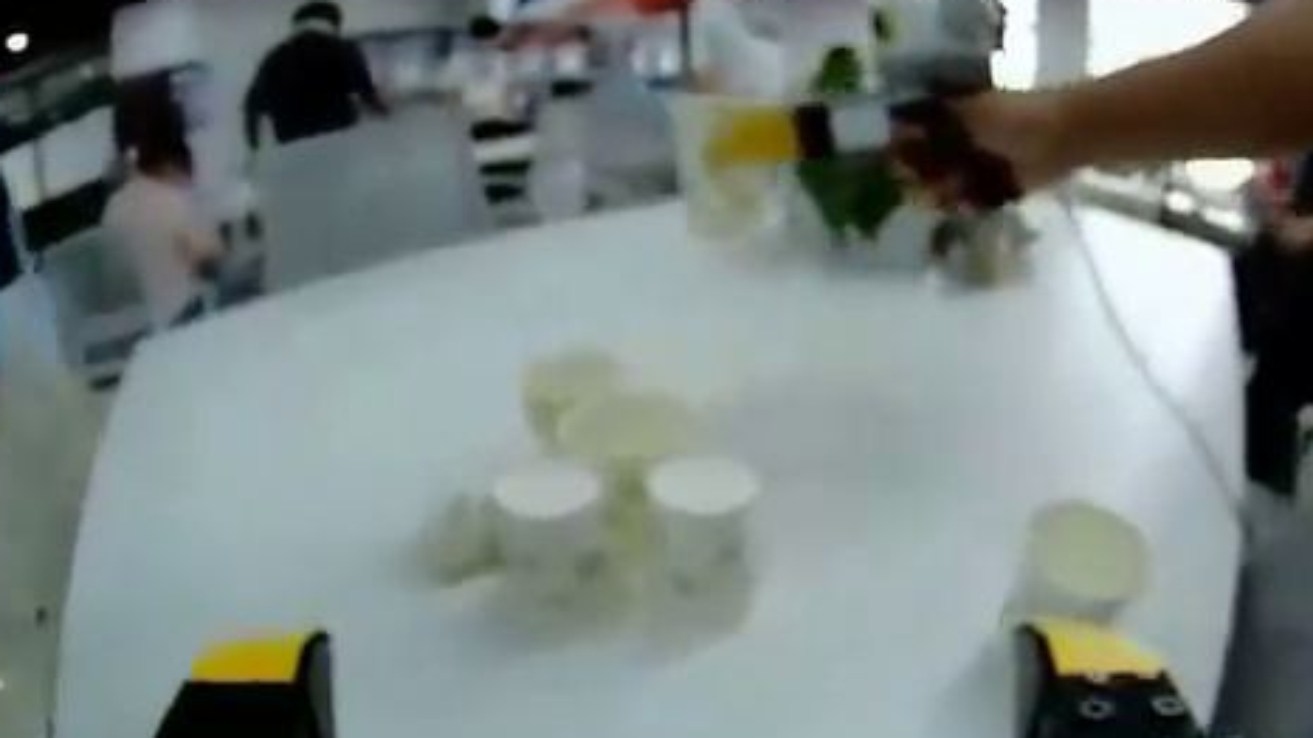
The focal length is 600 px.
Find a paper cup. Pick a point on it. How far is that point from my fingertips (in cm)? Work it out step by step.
Where the fingertips would meet: pixel (641, 611), depth: about 12.4 cm
Paper cup: pixel (545, 502), depth: about 27.0 cm
Forward = object depth - fingertip depth = 27.0 - 12.4 = 14.6 cm
Right of the fingertips: about -4.7 cm
Down from the fingertips: about 0.6 cm
Total distance = sqrt(forward^2 + right^2 + down^2) = sqrt(14.6^2 + (-4.7)^2 + 0.6^2) = 15.3 cm
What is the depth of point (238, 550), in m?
0.338
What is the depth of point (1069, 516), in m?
0.236
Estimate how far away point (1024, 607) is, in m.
0.229
